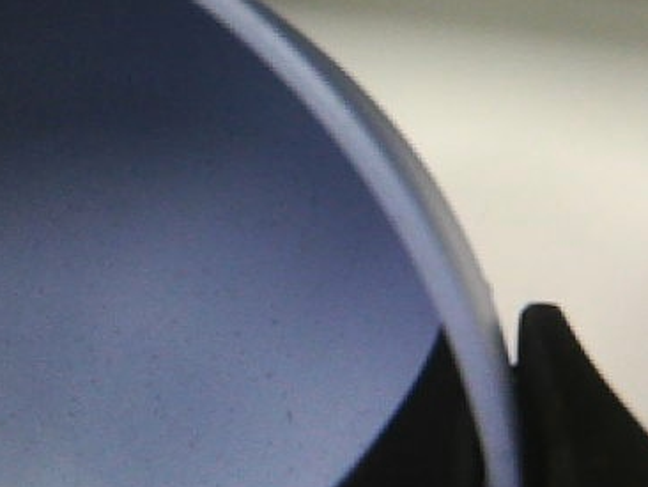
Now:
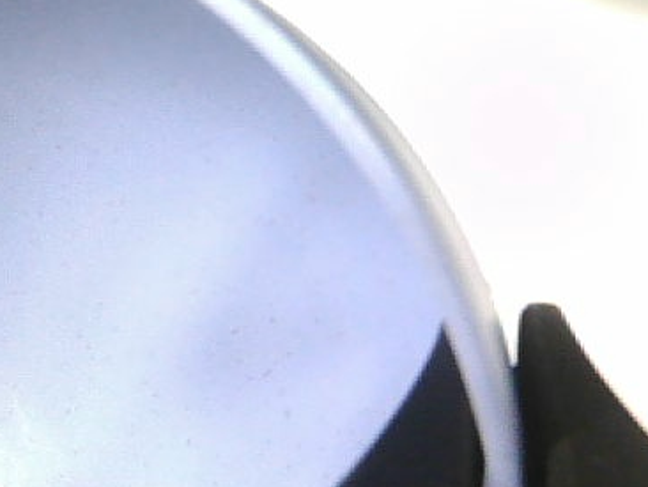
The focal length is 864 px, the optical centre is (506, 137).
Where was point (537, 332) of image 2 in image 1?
on the gripper
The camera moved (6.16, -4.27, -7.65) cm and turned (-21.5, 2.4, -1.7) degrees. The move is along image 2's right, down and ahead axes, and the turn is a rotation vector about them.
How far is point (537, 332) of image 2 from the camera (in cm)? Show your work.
Same point in image 1: it moves with the camera, so can't triangulate
Depth: about 10.5 cm
